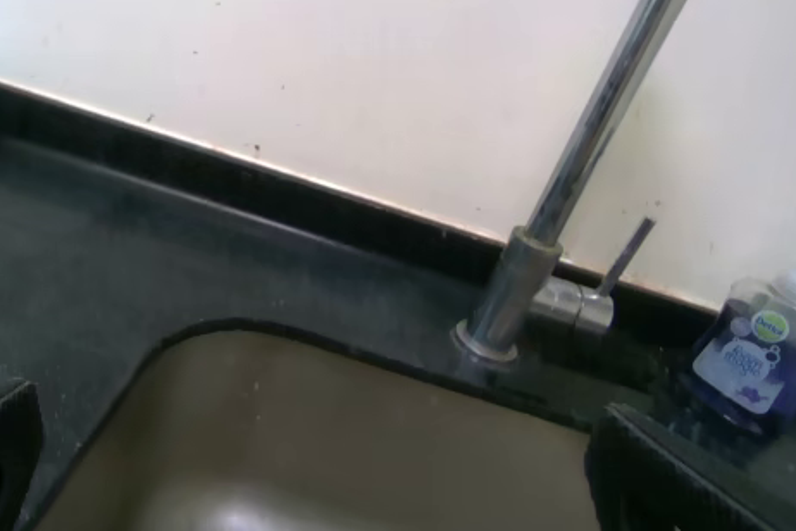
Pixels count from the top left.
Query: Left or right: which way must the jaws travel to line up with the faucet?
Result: Right.
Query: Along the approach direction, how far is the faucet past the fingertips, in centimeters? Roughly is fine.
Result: 27 centimetres.
